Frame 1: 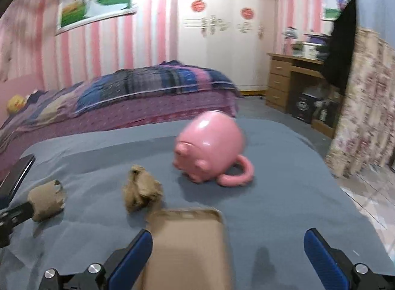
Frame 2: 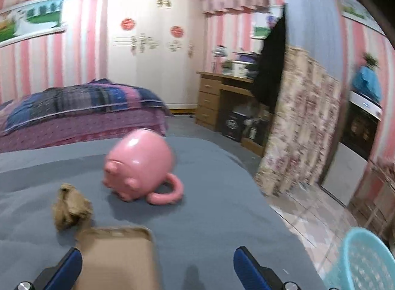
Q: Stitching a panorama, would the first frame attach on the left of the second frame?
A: yes
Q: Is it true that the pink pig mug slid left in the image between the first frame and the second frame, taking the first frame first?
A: yes
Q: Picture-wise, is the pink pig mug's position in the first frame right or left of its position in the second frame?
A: right
